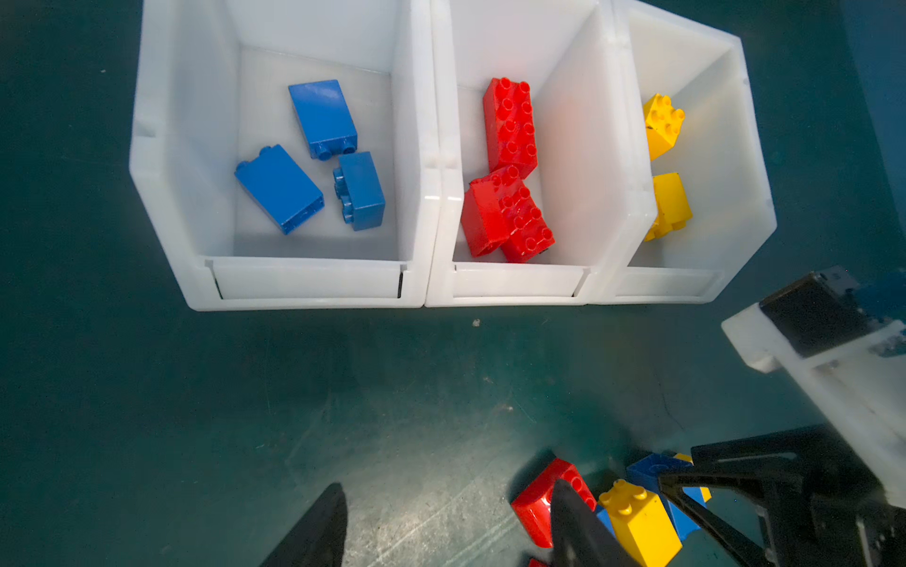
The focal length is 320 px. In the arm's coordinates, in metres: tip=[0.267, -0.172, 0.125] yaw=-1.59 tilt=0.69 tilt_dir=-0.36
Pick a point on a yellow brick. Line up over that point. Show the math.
Yellow brick: at (675, 211)
Going straight down, the gripper lands at: (395, 420)
Gap right in the image ≈ 0.217 m
Gap up in the image ≈ 0.145 m
Image right, in the arm's axes = (cos(yaw), sin(yaw)) = (cos(-1.59), sin(-1.59)) = (-0.019, -1.000)
Image up, in the arm's axes = (-sin(yaw), cos(yaw)) = (1.000, -0.019)
Move = gap right × image right + gap up × image up = 0.217 × (-0.019, -1.000) + 0.145 × (1.000, -0.019) = (0.141, -0.220) m
Target = tip + move = (0.267, -0.172) + (0.141, -0.220) = (0.408, -0.392) m
Distance to move = √(0.141² + (-0.220)²) = 0.261 m
Lined up before the move (within 0.02 m)? 0.261 ≥ 0.02, so no
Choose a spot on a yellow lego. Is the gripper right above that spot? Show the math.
Yellow lego: at (665, 119)
Going straight down, the gripper lands at: (395, 420)
Gap right in the image ≈ 0.204 m
Gap up in the image ≈ 0.212 m
Image right, in the arm's axes = (cos(yaw), sin(yaw)) = (cos(-1.59), sin(-1.59)) = (-0.019, -1.000)
Image up, in the arm's axes = (-sin(yaw), cos(yaw)) = (1.000, -0.019)
Move = gap right × image right + gap up × image up = 0.204 × (-0.019, -1.000) + 0.212 × (1.000, -0.019) = (0.208, -0.208) m
Target = tip + move = (0.267, -0.172) + (0.208, -0.208) = (0.475, -0.380) m
Distance to move = √(0.208² + (-0.208)²) = 0.294 m
Lined up (within 0.02 m)? 0.294 ≥ 0.02, so no
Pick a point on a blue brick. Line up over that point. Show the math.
Blue brick: at (272, 178)
Going straight down, the gripper lands at: (395, 420)
Gap right in the image ≈ -0.080 m
Gap up in the image ≈ 0.135 m
Image right, in the arm's axes = (cos(yaw), sin(yaw)) = (cos(-1.59), sin(-1.59)) = (-0.019, -1.000)
Image up, in the arm's axes = (-sin(yaw), cos(yaw)) = (1.000, -0.019)
Move = gap right × image right + gap up × image up = -0.080 × (-0.019, -1.000) + 0.135 × (1.000, -0.019) = (0.137, 0.077) m
Target = tip + move = (0.267, -0.172) + (0.137, 0.077) = (0.404, -0.095) m
Distance to move = √(0.137² + 0.077²) = 0.157 m
Lined up before the move (within 0.02 m)? 0.157 ≥ 0.02, so no
